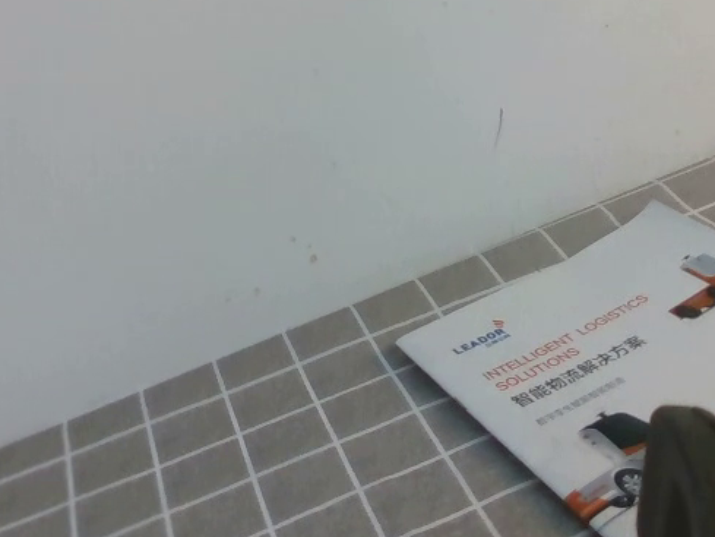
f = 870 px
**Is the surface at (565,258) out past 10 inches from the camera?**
yes

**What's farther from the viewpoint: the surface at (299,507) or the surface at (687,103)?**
the surface at (687,103)

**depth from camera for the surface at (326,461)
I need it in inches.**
~20.1 inches

